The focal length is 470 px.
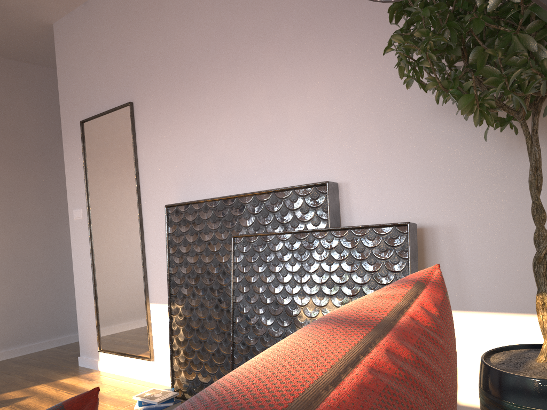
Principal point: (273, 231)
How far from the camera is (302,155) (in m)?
2.49

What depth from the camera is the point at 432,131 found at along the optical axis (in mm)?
2061

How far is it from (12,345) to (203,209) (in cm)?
295

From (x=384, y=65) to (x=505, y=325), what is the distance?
1.25m

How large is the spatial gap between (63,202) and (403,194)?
403cm

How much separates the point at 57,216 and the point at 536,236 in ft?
15.3

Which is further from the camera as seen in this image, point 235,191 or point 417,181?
point 235,191

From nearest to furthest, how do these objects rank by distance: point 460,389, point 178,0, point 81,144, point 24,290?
point 460,389, point 178,0, point 81,144, point 24,290

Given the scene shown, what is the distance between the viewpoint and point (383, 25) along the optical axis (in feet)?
7.13

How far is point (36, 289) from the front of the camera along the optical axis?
4.75 metres

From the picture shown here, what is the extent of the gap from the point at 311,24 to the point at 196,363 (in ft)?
6.69

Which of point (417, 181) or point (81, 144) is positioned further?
point (81, 144)

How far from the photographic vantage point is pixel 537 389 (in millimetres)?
1344

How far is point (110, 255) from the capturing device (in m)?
3.63

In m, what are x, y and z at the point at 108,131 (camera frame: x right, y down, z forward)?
(-1.25, -0.75, 3.57)

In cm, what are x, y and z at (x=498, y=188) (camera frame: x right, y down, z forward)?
(91, -17, 191)

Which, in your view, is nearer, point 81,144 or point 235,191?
point 235,191

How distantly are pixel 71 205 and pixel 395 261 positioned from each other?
2.98 m

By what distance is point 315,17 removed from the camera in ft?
7.86

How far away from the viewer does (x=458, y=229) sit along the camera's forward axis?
2.01m

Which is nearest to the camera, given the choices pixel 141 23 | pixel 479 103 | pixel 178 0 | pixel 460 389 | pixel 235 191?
pixel 479 103

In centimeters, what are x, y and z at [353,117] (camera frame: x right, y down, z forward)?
(39, -55, 229)

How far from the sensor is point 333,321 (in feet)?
1.27
